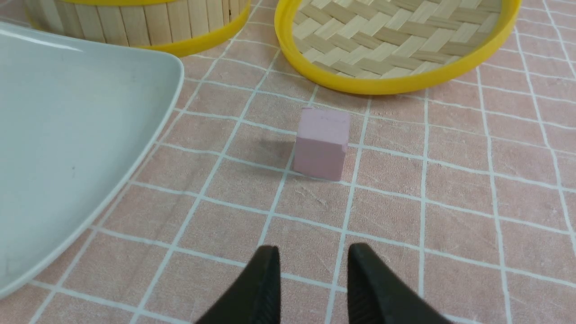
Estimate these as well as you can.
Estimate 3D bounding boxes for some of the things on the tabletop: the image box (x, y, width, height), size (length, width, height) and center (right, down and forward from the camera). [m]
1. pink cube: [294, 107, 56, 74], [0.034, 0.034, 0.033], [0.024, -0.011, 0.283] m

